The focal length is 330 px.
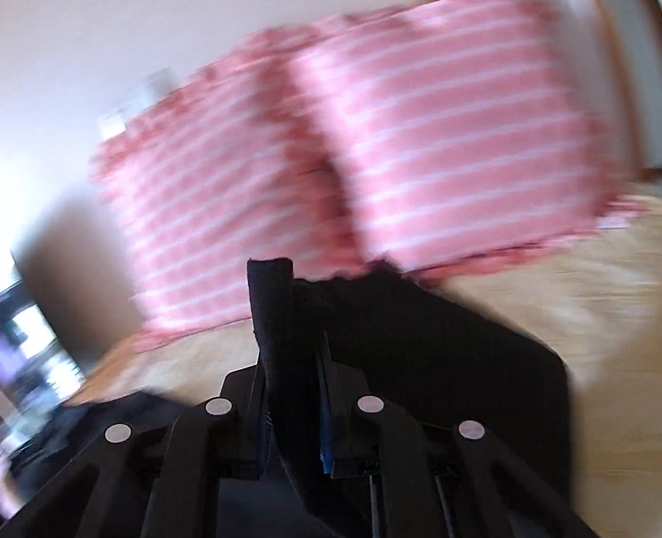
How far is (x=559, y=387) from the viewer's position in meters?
0.178

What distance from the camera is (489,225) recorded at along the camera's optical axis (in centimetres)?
36.4

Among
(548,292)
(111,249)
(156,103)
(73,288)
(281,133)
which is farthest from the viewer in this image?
(73,288)

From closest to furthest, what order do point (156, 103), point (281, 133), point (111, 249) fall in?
point (281, 133)
point (156, 103)
point (111, 249)

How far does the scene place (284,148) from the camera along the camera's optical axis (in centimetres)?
46.3

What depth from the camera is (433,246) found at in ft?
1.313

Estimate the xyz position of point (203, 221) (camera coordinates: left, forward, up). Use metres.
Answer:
(0.201, 0.491, 0.075)

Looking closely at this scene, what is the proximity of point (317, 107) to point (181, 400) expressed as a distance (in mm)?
443

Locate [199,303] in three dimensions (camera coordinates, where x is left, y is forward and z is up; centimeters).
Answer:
(22.2, 52.4, -6.0)

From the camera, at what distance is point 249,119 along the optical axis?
451 mm

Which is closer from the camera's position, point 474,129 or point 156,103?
point 474,129

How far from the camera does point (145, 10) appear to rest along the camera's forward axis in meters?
0.438

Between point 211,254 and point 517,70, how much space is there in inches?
20.11

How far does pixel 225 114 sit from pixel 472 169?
366mm

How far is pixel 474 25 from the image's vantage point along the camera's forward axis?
0.298 metres

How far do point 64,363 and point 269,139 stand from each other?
98.0 centimetres

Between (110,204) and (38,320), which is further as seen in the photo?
(38,320)

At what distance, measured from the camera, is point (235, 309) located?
0.508 m

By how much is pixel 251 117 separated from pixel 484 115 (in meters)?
0.329

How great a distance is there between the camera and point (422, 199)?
38.2 centimetres

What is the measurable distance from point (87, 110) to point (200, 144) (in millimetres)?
397

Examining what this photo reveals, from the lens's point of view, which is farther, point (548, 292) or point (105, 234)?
point (105, 234)

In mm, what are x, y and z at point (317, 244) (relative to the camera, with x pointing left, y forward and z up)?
(20, 476, 36)
